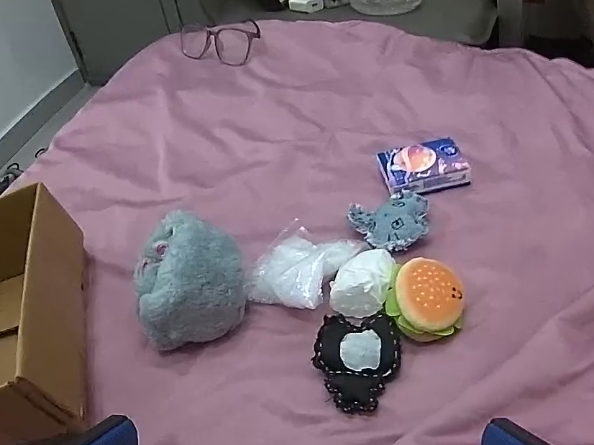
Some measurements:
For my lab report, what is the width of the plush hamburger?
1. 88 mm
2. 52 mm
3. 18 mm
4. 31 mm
2
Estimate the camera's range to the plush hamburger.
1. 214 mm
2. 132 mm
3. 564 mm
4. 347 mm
4
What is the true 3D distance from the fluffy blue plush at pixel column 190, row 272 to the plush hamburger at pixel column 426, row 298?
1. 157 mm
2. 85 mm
1
